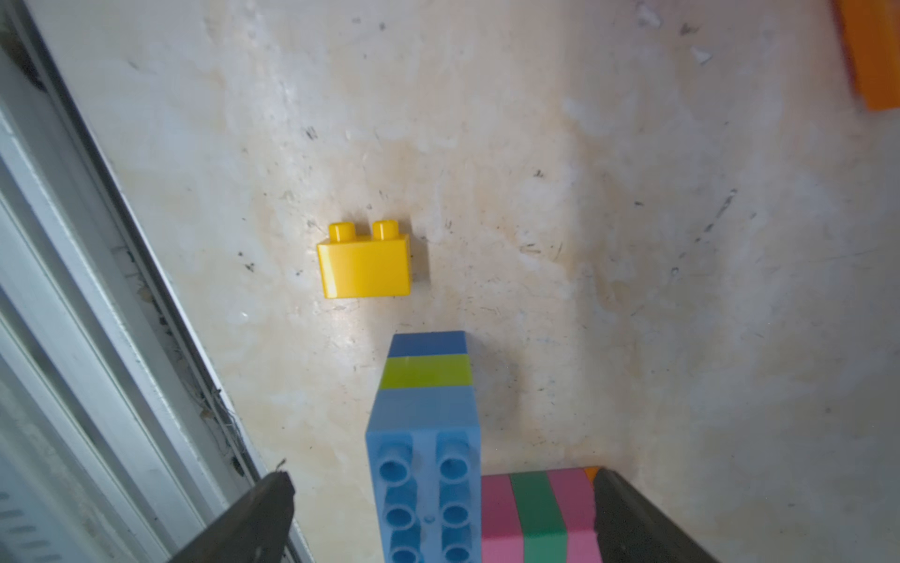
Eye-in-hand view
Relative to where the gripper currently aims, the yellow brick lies 29 millimeters to the left and 48 millimeters up.
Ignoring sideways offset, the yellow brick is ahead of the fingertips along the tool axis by 42 millimeters.
